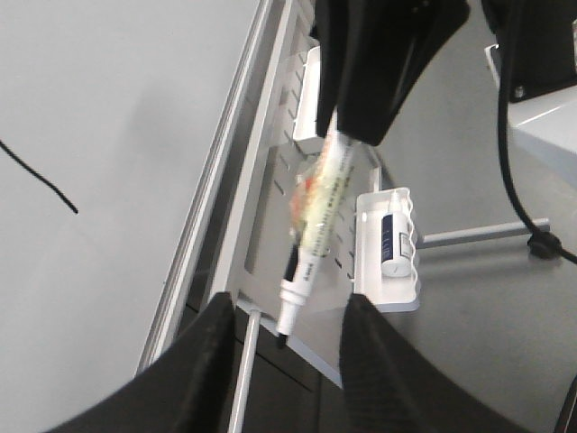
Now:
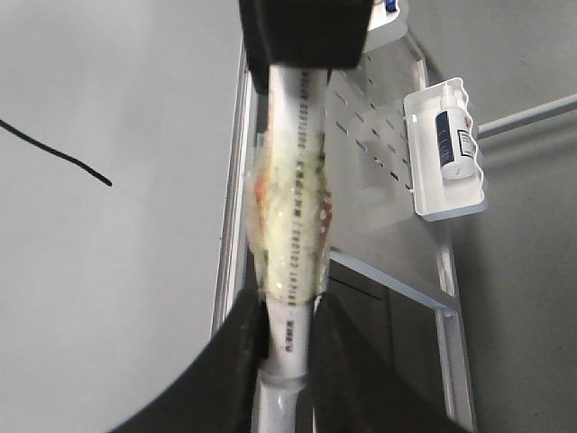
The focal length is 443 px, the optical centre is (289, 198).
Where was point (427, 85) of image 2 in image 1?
[380, 189]
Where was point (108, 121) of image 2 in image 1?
[88, 156]
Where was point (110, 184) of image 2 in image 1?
[76, 212]
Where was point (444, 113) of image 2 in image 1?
[390, 215]
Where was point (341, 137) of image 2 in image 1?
hidden
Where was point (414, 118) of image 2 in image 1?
[363, 216]
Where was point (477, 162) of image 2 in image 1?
[413, 265]
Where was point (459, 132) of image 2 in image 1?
[400, 234]
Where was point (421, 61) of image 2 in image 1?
[377, 169]
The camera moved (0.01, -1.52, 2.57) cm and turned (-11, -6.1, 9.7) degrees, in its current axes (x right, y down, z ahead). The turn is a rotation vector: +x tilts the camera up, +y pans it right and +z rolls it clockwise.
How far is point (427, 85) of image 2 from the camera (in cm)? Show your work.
Match in image 1: (380, 189)
Lens distortion: small
Without the rotation = (380, 189) rotated by (11, 6.1, -9.7) degrees = (423, 81)
Parallax in x = 423 - 427 = -4 px, too small to triangulate
Estimated depth ≈ 75.0 cm
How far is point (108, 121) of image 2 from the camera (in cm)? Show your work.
Match in image 1: (88, 156)
Lens distortion: small
Without the rotation = (88, 156) rotated by (11, 6.1, -9.7) degrees = (126, 102)
Parallax in y = 102 - 121 = -19 px
Pixels from centre = 102 - 198 = -96 px
Depth = (focal length × move down - pixels from centre × move ahead) / parallax = (443 × (-1.52) - (-96) × 2.57) / (-19) = (-673.36 - (-246.72)) / (-19) = -426.64 / (-19) = 22.5 cm
